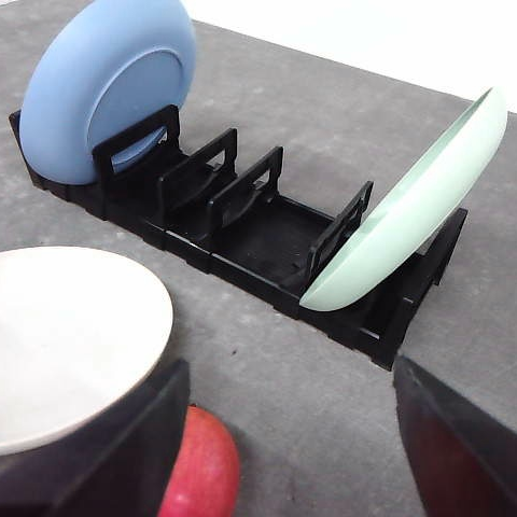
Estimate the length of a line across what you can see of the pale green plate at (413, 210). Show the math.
Actual size ≈ 16.3 cm
Edges: (322, 310), (506, 108)
Size in pixels = √((506 − 322)² + (310 − 108)²) = 273 px
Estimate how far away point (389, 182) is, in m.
0.544
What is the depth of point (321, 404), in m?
0.346
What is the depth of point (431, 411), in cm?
9.8
